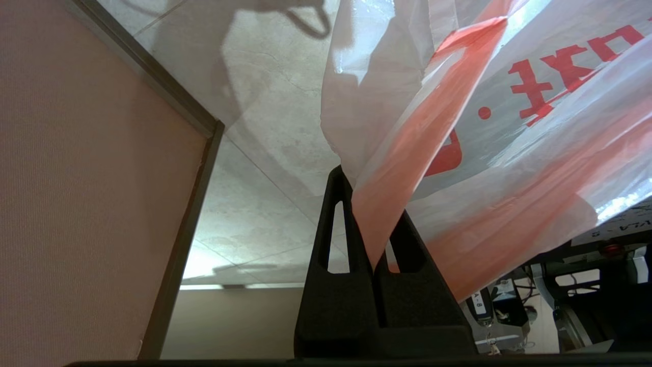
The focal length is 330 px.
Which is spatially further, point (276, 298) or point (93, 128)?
point (276, 298)

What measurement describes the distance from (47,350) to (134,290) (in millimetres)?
78

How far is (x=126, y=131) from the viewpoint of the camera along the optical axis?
357 millimetres

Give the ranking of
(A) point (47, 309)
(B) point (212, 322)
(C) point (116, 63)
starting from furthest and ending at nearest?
1. (B) point (212, 322)
2. (C) point (116, 63)
3. (A) point (47, 309)

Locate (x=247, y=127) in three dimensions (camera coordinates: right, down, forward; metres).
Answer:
(-0.126, -0.100, 0.527)

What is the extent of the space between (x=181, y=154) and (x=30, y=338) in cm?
24.3

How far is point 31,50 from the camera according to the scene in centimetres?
29.1

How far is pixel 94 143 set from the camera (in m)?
0.317

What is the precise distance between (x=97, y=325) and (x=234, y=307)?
89.8 centimetres

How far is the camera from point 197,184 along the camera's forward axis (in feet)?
1.390

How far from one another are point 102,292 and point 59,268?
0.129 feet

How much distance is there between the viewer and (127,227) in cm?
32.1

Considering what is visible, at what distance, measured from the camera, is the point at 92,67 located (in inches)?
13.45

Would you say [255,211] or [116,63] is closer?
[116,63]

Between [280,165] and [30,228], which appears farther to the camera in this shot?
[280,165]

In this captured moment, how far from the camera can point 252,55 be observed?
0.423m

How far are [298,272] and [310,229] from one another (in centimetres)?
25.7

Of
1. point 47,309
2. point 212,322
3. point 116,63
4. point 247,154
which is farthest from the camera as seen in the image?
point 212,322

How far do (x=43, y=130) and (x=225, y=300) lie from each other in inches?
37.91

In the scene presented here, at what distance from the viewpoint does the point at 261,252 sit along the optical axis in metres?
0.963

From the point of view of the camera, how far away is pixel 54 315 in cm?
24.5

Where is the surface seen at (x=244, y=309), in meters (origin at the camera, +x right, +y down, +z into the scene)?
(-0.272, 0.397, 1.096)

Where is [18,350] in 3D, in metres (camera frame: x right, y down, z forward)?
(-0.207, 0.108, 0.223)
